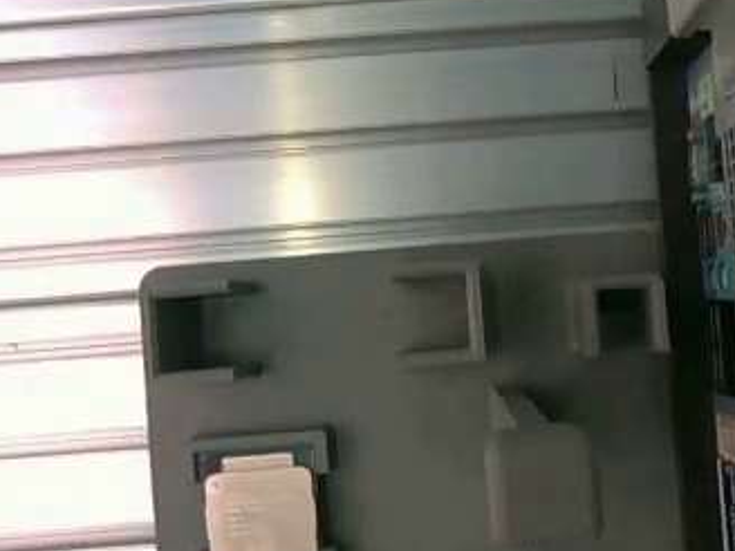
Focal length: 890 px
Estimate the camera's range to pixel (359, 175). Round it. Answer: approximately 0.38 m
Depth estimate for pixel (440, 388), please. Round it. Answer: approximately 0.37 m
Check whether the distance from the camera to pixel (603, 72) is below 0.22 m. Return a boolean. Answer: false
